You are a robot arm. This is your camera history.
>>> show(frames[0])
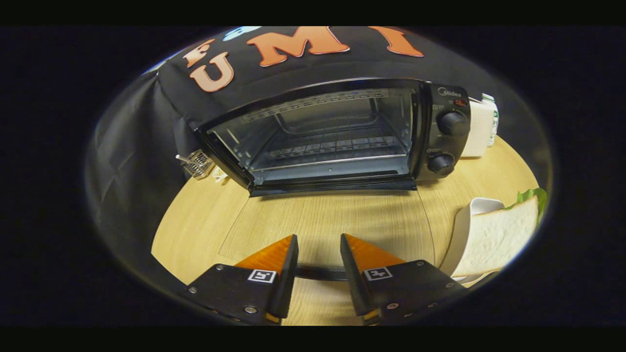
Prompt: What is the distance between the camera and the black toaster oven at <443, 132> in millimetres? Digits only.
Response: 126

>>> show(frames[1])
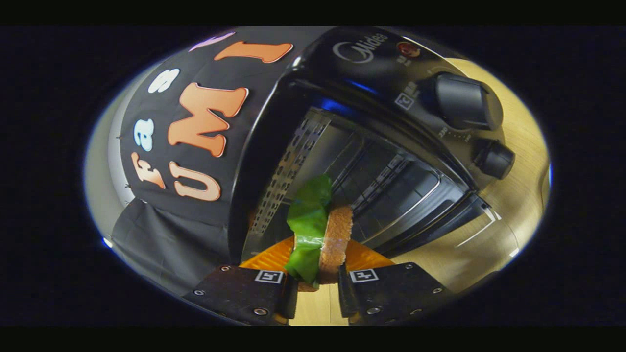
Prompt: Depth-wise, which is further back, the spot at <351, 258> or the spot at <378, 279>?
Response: spot at <351, 258>

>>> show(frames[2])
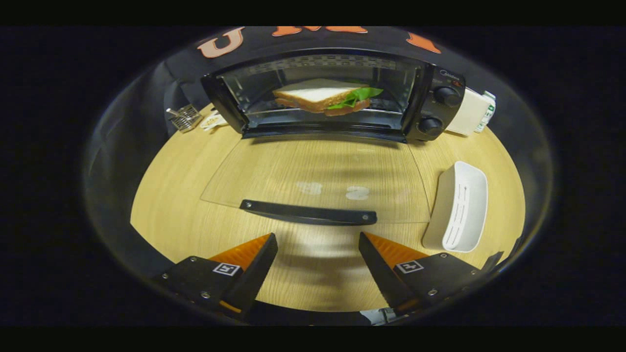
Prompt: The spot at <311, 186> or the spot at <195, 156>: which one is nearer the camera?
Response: spot at <311, 186>

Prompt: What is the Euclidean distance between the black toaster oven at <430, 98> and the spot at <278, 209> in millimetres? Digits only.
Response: 258

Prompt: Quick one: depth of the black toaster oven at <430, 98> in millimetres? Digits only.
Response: 135

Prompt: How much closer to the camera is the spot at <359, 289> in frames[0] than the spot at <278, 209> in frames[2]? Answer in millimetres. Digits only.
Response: 140

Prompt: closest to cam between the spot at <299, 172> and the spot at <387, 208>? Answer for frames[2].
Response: spot at <387, 208>

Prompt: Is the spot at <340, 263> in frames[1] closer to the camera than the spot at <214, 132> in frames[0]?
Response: Yes.

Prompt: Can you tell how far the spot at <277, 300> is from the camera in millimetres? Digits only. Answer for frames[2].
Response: 133

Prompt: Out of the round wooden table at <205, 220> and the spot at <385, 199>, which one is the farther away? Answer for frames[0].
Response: round wooden table at <205, 220>

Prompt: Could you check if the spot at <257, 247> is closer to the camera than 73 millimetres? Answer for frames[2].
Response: No.

